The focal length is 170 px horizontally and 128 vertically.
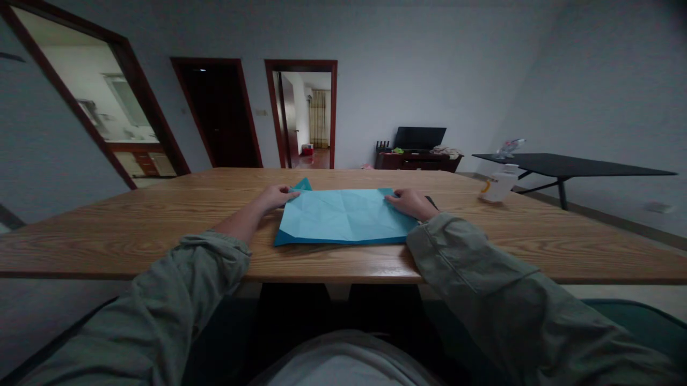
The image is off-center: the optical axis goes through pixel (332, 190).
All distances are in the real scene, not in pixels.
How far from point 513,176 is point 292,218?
2.106 feet

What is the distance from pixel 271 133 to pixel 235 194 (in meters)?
2.183

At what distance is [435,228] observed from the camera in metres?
0.280

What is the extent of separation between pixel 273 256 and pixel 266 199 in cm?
15.4

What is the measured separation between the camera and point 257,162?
261.9 centimetres

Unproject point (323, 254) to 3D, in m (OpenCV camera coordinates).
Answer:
(-0.016, 0.154, 0.305)

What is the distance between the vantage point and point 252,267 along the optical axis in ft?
0.903

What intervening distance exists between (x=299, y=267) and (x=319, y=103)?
5.848m

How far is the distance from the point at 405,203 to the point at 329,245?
0.199m

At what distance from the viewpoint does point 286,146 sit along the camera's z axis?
270.1 centimetres

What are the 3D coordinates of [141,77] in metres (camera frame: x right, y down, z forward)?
(-1.712, -1.352, 1.498)

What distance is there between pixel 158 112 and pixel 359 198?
8.360 feet

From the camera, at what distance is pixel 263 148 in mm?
2504

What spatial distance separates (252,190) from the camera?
602 millimetres

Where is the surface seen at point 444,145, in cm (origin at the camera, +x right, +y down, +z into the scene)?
(155.3, -83.5, 231.6)

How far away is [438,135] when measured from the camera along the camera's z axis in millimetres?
2286

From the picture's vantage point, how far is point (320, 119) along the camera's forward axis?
5.255 m

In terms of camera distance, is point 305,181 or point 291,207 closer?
point 291,207

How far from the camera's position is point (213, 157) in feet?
8.554
